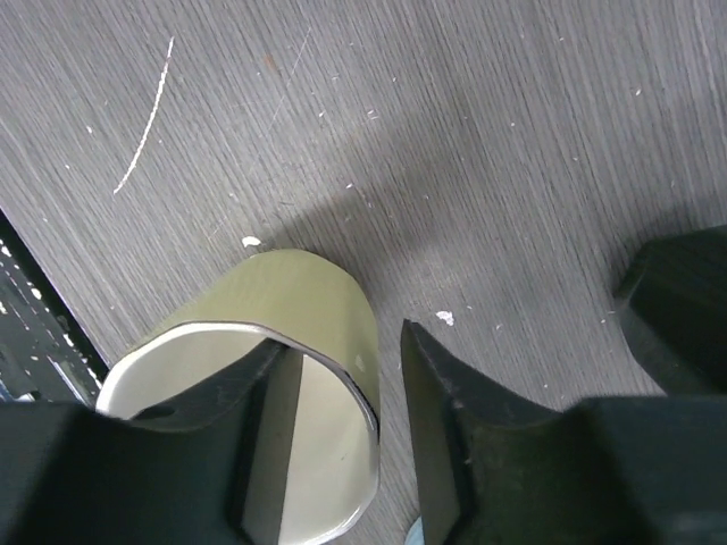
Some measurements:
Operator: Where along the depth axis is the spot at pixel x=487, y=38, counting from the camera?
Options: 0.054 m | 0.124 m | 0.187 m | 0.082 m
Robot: 0.187 m
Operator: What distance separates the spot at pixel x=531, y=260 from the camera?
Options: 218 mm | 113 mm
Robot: 218 mm
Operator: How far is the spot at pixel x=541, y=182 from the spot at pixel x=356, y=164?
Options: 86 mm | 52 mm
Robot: 86 mm
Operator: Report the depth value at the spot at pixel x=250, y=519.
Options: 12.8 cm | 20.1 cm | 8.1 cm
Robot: 8.1 cm
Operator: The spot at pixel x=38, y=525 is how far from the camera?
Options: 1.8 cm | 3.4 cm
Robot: 3.4 cm
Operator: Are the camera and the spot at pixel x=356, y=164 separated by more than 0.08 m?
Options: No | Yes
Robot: Yes
